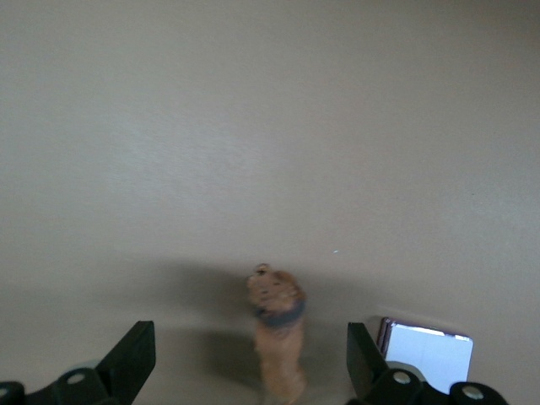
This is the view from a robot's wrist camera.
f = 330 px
Query: What translation of the gripper, in its own frame, lands the fingertips on the brown plush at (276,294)? Roughly is fine.
Result: Move 12 mm right, 10 mm up and 21 mm forward.
